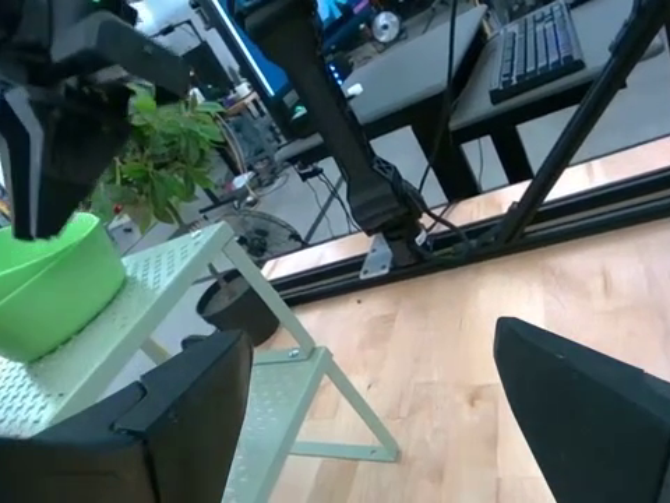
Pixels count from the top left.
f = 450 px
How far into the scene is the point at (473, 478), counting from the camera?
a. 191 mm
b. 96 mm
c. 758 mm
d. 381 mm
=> d
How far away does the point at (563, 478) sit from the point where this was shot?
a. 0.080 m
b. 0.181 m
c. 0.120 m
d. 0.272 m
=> a
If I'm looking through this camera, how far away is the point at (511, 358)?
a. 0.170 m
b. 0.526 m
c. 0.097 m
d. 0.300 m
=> c
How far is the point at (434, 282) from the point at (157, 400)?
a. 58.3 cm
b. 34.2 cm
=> a
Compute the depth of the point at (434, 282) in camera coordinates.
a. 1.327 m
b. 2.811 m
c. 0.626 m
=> c
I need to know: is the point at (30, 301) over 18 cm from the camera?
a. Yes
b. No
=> a
